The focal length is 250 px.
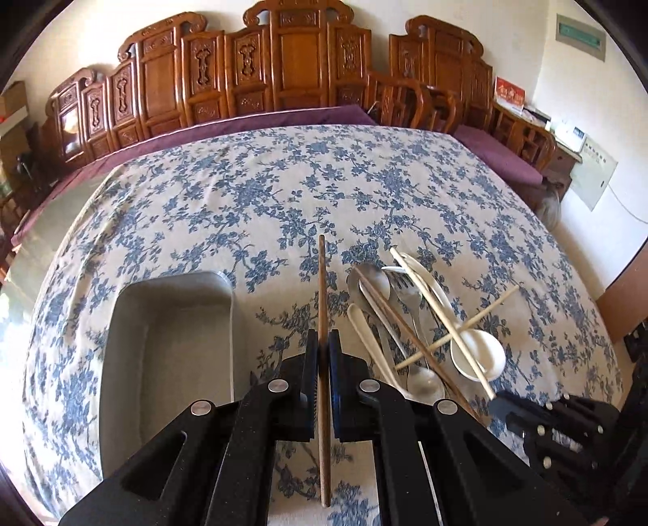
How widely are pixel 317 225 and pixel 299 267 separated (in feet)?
0.231

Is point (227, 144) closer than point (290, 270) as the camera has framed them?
No

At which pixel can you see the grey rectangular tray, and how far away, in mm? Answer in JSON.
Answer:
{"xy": [170, 356], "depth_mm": 196}

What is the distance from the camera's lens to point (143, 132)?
0.885m

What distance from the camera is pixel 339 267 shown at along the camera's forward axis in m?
0.271

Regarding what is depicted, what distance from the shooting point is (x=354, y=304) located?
0.236 m

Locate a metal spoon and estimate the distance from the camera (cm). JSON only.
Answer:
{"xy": [371, 279], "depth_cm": 24.5}

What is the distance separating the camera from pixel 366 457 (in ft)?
0.511

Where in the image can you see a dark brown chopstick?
(322, 279)

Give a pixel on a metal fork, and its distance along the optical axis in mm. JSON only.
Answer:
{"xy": [401, 283], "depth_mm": 256}

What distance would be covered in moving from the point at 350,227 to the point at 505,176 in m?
0.893

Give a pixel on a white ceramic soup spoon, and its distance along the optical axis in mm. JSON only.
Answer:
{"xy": [480, 356], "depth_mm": 189}

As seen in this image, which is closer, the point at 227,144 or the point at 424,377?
the point at 424,377

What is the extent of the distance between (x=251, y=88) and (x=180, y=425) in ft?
4.229

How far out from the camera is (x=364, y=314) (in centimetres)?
23.6

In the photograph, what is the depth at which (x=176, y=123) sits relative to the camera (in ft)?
3.005

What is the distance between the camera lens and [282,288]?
0.251 meters

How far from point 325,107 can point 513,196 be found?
38.52 inches

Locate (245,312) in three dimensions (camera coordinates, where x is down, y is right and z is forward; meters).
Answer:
(0.036, -0.076, 0.233)

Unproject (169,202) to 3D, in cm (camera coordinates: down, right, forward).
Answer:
(-12.0, -25.4, 34.3)

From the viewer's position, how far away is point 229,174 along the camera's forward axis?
1.273 ft

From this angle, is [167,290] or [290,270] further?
[290,270]

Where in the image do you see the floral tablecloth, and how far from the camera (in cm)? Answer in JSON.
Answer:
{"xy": [251, 194], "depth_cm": 35.1}
